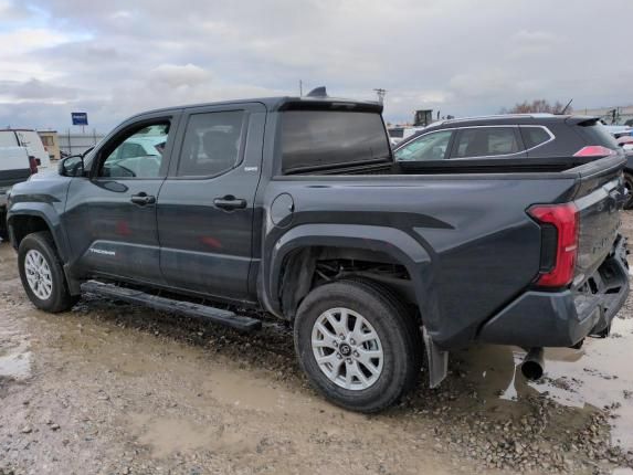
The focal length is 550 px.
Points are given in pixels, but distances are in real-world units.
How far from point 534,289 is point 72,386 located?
10.2ft

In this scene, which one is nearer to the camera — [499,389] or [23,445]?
[23,445]

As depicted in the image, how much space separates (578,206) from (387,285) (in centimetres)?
115

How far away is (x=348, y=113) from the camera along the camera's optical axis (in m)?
4.37

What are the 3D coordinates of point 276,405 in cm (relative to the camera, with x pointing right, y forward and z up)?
(-26, 352, -108)

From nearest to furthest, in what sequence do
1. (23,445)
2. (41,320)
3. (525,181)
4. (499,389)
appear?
(525,181)
(23,445)
(499,389)
(41,320)

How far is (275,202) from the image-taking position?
11.5ft

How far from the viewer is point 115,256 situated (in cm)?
462

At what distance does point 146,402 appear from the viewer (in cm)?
359

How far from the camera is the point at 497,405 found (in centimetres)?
347

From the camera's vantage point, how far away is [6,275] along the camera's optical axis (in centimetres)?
705

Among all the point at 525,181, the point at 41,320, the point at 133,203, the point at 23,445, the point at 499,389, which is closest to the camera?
the point at 525,181

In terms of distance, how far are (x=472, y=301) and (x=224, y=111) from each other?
2223 millimetres

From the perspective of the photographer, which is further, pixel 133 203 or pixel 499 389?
pixel 133 203

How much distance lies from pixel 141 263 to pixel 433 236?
2.55 meters

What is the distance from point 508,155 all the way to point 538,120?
0.62 m

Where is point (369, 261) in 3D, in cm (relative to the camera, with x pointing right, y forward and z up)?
(32, 335, -14)

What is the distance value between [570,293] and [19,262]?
17.1 ft

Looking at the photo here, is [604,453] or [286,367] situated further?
[286,367]

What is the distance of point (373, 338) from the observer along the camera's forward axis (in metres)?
3.23

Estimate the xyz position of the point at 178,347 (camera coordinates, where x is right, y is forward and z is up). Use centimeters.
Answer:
(-114, 451, -91)

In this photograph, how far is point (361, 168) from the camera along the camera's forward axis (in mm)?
4395

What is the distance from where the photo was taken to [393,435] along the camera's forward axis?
3.16m
